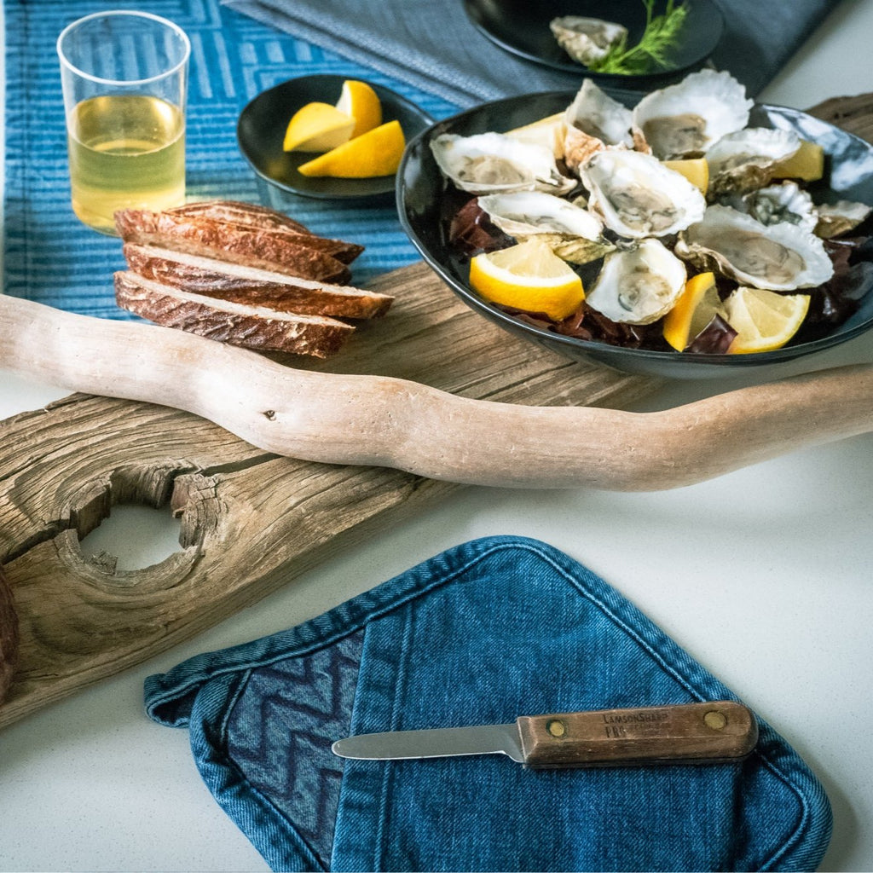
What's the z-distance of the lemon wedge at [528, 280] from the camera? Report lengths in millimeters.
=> 726
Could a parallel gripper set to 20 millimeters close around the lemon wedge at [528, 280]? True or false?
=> false
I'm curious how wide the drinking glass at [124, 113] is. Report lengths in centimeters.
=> 6.0
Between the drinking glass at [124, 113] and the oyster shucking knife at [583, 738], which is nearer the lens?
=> oyster shucking knife
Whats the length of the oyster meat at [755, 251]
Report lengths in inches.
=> 3.0
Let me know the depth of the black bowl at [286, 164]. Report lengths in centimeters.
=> 85.9
